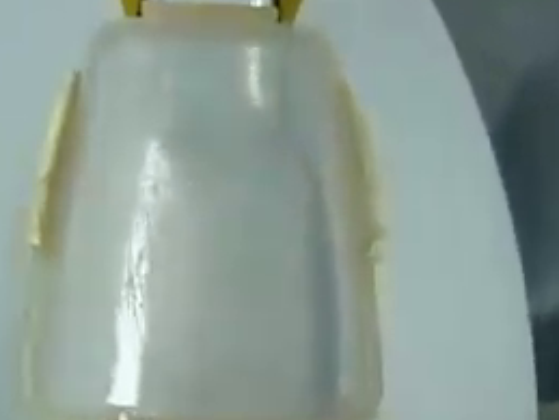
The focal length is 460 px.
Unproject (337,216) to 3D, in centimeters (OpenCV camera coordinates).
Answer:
(3.0, 0.3, 23.3)

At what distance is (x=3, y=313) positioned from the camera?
0.793 feet

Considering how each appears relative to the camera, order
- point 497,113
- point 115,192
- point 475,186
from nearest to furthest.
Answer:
point 115,192, point 475,186, point 497,113

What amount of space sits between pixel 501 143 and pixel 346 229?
212 mm

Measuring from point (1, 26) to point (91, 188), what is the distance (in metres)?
0.326

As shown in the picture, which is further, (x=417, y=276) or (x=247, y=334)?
(x=417, y=276)

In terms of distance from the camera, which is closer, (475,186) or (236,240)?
(236,240)

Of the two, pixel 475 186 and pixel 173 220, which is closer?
pixel 173 220

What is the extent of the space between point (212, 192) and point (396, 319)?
12.9 cm

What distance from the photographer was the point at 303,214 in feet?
0.751

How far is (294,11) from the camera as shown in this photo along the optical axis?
197mm

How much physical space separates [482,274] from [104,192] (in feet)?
0.761

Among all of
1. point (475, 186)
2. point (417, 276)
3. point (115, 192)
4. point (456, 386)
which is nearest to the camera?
point (115, 192)

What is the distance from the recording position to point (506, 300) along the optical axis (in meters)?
0.267

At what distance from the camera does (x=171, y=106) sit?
0.741ft

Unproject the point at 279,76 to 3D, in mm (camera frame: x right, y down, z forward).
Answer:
(2, -71, 236)

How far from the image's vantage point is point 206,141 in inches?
9.05

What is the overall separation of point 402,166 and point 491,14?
223 millimetres

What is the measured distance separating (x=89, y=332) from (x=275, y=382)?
0.296 feet

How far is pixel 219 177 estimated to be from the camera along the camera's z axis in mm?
226

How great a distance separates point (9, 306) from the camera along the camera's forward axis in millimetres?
244

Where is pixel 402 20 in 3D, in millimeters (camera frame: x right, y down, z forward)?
(123, -180, 402)

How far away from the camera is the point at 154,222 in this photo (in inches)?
8.45
